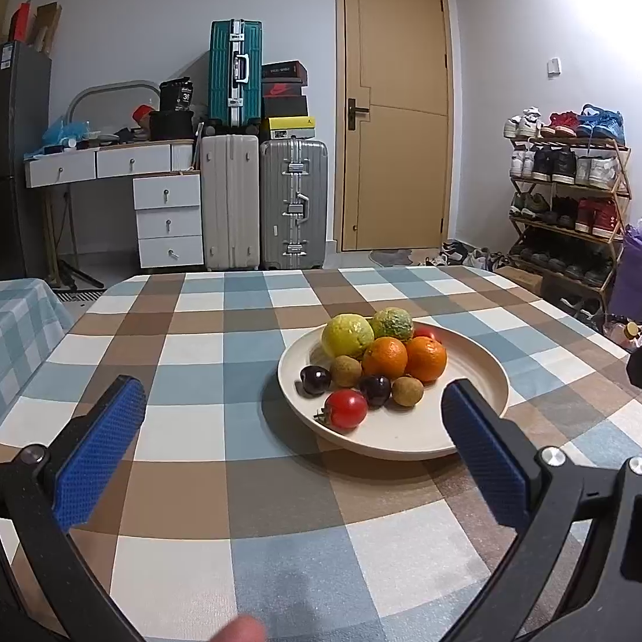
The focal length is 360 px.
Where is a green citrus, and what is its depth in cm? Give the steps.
Position in the image: (392, 322)
Edges: (370, 321), (413, 326)
Size in pixels = sqrt((413 - 370)^2 + (326 - 321)^2) = 43 px
Physical size ≈ 4.9 cm
Depth = focal length * physical size / size in pixels = 360 * 4.9 / 43 = 41.0 cm
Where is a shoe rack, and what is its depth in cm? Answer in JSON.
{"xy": [568, 197], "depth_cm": 152.2}
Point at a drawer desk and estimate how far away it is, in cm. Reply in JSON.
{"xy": [166, 214], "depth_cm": 199.7}
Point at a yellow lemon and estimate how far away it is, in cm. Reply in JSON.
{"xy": [347, 334], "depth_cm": 35.6}
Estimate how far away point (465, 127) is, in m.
2.755
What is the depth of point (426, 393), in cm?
32.5
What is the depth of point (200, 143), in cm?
192.2
